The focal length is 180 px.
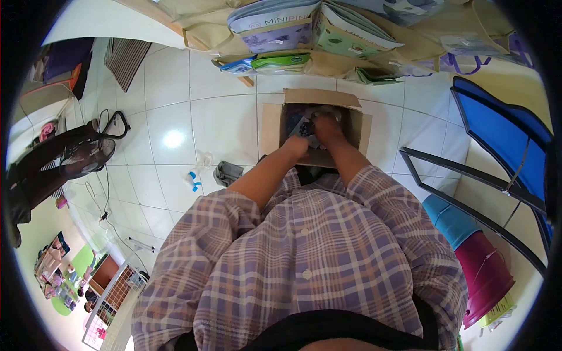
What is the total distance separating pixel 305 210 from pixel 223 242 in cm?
14.7

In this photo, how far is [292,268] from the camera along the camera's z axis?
211mm

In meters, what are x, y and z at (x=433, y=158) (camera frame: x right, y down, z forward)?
(0.768, -0.118, 0.670)

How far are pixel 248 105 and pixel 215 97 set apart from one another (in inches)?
5.87

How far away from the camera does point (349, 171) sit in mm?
425

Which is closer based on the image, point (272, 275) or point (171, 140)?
point (272, 275)

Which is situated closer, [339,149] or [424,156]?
[339,149]

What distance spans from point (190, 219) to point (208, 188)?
0.590 metres

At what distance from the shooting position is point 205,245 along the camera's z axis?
228 millimetres

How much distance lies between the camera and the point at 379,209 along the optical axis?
0.884ft

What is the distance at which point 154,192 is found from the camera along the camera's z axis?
90.8 centimetres

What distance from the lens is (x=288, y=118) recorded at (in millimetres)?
628

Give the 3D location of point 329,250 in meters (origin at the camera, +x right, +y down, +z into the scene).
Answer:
(0.059, 0.085, 0.207)

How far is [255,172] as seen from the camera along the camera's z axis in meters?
0.379

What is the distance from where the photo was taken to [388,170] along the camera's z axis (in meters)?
0.721

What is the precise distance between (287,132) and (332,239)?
0.485 metres

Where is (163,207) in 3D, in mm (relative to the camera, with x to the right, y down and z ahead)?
(-749, 163, 953)

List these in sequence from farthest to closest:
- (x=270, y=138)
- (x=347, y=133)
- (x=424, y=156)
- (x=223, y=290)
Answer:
(x=424, y=156) > (x=347, y=133) > (x=270, y=138) > (x=223, y=290)

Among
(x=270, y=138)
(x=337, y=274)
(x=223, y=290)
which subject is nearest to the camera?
(x=223, y=290)

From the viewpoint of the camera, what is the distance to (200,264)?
0.189 m

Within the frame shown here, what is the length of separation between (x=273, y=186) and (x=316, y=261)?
235 mm

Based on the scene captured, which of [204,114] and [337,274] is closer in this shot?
[337,274]

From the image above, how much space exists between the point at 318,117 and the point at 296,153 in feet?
0.577
